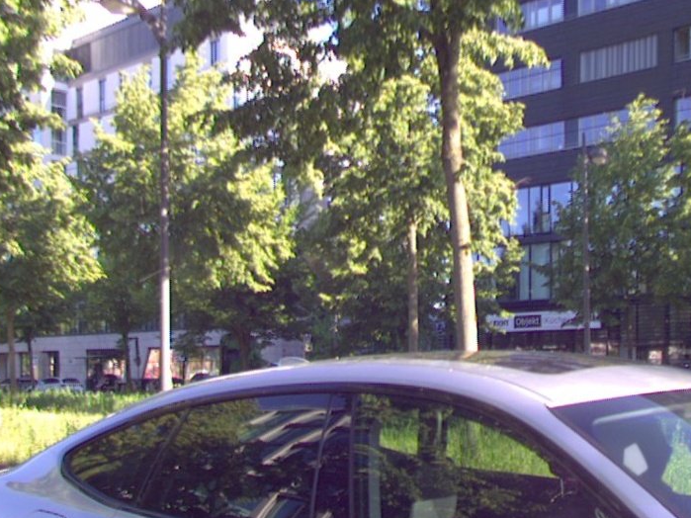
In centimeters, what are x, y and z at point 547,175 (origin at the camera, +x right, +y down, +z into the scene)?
(1051, -418, 5137)

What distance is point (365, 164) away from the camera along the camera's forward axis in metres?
25.5

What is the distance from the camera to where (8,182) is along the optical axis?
17.4 metres

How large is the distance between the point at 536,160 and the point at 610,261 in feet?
64.5

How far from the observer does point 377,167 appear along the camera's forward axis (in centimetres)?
2579

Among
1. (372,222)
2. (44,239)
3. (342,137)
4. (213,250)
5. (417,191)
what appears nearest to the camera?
(342,137)

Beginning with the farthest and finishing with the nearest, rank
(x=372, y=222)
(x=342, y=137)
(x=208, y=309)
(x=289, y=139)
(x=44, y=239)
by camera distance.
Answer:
(x=208, y=309)
(x=44, y=239)
(x=372, y=222)
(x=289, y=139)
(x=342, y=137)

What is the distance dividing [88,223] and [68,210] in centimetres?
218

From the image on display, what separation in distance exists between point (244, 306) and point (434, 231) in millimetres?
18598

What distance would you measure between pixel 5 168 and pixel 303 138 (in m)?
6.46

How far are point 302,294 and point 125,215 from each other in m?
11.5

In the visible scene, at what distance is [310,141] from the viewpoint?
11.9 m

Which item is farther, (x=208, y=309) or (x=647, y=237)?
(x=208, y=309)

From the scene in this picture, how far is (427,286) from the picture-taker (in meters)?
37.2

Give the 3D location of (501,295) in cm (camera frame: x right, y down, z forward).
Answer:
(616, 141, 3858)

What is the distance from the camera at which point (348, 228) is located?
26.8 metres

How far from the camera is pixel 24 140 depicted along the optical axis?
52.5 ft

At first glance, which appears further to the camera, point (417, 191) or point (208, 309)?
point (208, 309)

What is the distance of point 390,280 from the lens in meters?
35.8

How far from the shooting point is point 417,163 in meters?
24.2

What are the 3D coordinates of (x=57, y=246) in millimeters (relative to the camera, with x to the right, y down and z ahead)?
(-11176, -409, 39108)

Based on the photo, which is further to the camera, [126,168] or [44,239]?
[44,239]

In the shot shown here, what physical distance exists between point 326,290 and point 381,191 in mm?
16823
